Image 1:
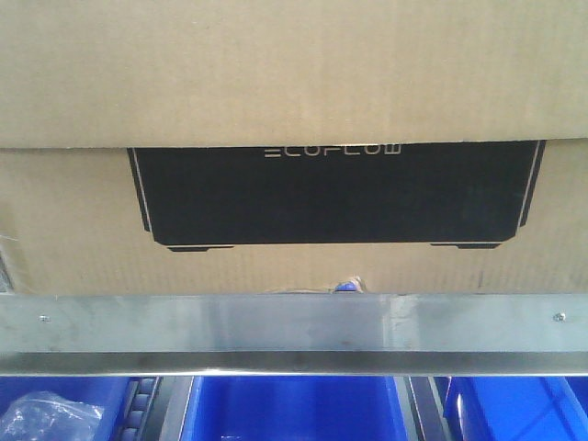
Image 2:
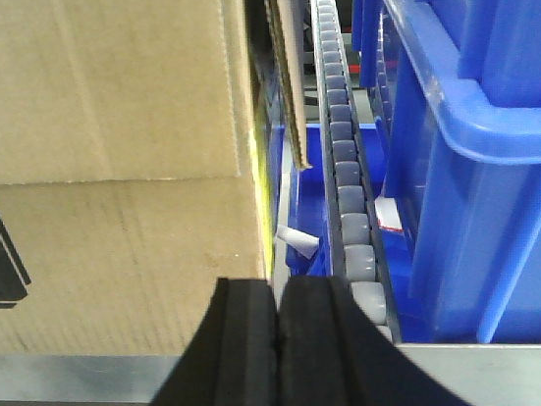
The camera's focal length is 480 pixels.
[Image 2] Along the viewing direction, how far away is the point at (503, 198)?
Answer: It's roughly 231 mm from the lens.
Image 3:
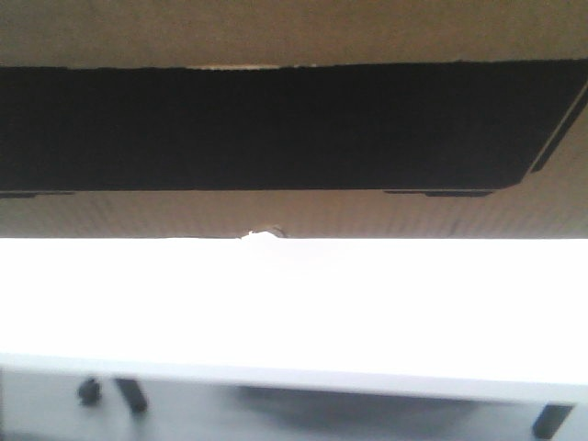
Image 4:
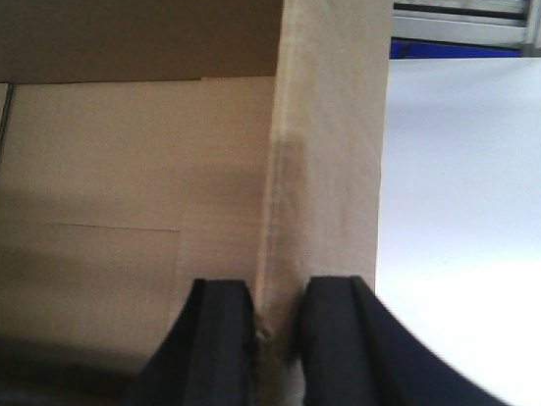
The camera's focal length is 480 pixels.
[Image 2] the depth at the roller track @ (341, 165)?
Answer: Somewhere near 469 mm.
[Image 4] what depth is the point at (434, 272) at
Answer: About 502 mm.
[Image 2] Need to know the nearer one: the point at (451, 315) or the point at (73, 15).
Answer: The point at (73, 15), I think.
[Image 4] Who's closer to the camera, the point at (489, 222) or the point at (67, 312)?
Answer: The point at (67, 312), it seems.
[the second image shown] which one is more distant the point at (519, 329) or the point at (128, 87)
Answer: the point at (519, 329)
